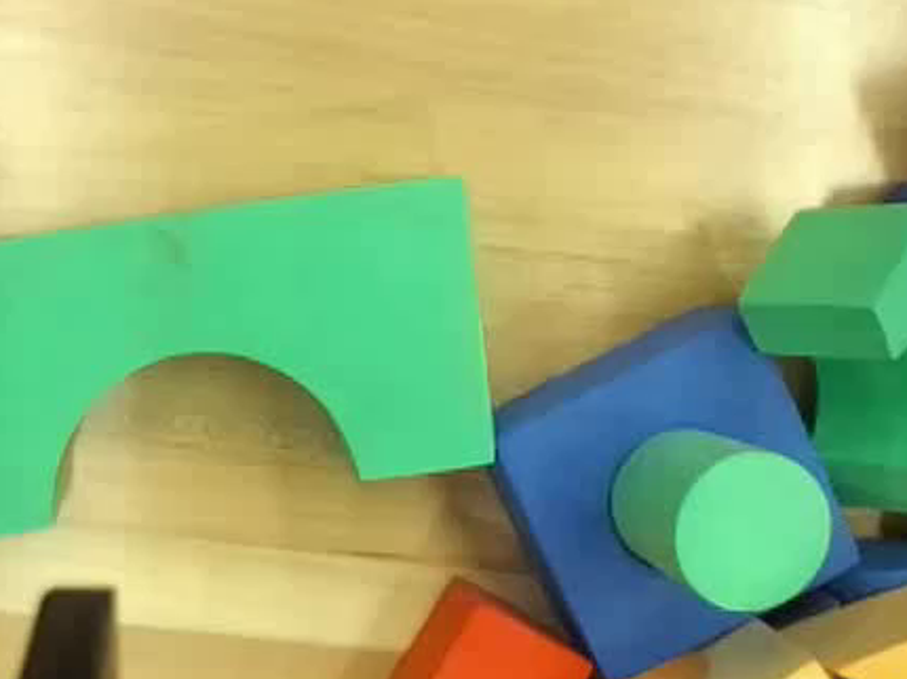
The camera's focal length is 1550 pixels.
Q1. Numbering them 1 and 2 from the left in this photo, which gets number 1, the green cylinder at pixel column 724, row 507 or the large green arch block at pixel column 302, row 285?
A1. the large green arch block

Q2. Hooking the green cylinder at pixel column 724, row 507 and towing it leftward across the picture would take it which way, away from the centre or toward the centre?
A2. toward the centre

